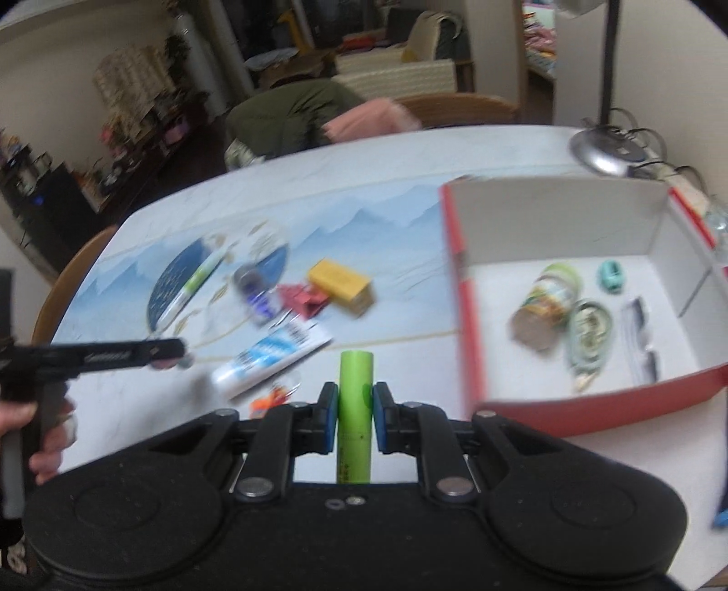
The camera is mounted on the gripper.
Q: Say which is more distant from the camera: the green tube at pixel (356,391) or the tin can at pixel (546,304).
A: the tin can
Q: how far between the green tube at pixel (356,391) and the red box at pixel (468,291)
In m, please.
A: 0.114 m
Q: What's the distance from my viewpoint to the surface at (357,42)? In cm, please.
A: 266.9 cm
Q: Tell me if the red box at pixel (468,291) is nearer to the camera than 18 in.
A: yep
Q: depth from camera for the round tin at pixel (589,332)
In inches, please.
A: 10.5 in
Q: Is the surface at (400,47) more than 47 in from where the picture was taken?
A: yep
